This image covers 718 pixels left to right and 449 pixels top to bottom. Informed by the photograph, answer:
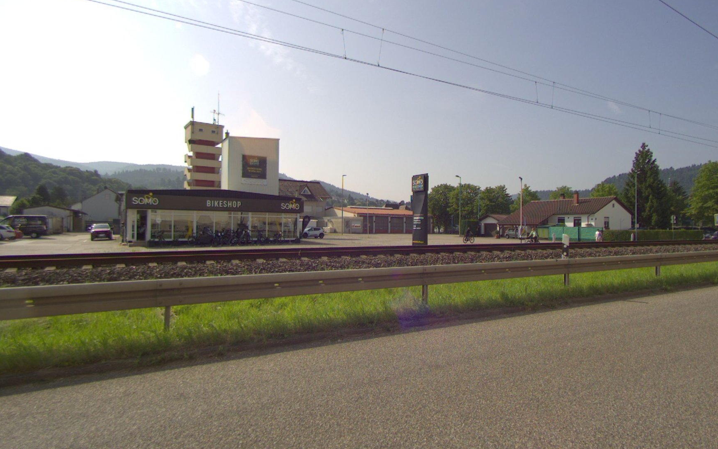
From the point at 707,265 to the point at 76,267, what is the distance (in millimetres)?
17782

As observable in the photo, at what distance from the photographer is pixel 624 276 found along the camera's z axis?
9.92 meters

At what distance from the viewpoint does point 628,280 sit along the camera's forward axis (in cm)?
952

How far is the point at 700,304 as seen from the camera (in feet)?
25.8

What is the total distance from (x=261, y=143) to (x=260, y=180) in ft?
18.1

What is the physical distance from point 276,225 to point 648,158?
56768 millimetres

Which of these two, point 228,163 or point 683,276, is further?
point 228,163

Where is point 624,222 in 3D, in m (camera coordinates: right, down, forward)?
(37.72, -0.28, 58.80)

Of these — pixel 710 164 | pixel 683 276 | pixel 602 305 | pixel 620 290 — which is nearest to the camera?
pixel 602 305

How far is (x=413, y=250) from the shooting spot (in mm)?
13548

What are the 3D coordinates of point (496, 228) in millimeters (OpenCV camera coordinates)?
(21089, 538, 63162)

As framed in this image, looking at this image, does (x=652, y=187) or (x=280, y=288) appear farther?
(x=652, y=187)

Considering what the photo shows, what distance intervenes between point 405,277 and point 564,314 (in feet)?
9.07

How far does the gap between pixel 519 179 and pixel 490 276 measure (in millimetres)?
34212

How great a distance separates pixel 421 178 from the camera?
33171mm

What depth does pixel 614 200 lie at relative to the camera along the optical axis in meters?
57.4

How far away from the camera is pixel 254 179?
61.5 meters

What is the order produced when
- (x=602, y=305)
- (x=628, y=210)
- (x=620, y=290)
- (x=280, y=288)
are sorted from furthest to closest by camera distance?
(x=628, y=210)
(x=620, y=290)
(x=602, y=305)
(x=280, y=288)

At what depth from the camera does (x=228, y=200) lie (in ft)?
111

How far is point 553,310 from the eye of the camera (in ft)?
23.2

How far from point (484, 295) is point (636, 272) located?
595 cm

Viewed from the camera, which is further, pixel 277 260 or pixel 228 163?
pixel 228 163

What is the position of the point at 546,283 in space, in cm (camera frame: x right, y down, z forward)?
(377, 115, 830)
